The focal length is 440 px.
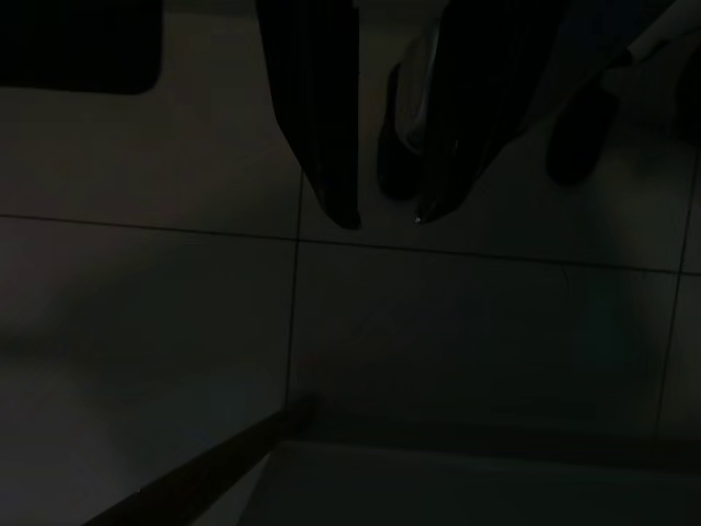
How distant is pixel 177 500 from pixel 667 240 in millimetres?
710

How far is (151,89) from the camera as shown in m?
0.652

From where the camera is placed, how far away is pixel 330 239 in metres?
0.651

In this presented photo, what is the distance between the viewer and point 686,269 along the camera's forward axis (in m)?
0.636

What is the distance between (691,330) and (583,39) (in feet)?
2.480

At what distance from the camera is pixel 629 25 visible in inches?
3.13

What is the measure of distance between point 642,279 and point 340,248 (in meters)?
0.454

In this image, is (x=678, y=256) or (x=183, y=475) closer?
(x=183, y=475)

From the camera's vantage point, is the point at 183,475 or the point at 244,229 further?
the point at 244,229

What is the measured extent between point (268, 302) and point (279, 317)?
27mm

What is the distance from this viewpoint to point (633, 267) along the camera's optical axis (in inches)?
25.14

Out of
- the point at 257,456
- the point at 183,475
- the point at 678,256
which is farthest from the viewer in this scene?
the point at 678,256

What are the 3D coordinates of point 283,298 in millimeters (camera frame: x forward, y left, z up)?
(663, 101, -41)

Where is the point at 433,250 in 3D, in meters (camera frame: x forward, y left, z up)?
(0.649, -0.125, 0.032)

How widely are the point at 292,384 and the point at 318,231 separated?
9.44 inches

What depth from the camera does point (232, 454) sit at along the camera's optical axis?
1.397 ft

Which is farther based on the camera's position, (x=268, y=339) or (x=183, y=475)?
(x=268, y=339)

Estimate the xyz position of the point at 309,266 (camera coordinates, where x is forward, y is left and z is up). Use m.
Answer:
(0.659, 0.061, 0.008)

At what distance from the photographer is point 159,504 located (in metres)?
0.314

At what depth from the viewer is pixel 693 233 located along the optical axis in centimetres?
63.1

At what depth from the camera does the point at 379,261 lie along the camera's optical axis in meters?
0.654

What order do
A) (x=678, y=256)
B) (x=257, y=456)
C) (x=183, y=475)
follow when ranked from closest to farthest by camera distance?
(x=183, y=475)
(x=257, y=456)
(x=678, y=256)

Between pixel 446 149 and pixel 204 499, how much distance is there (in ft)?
1.209
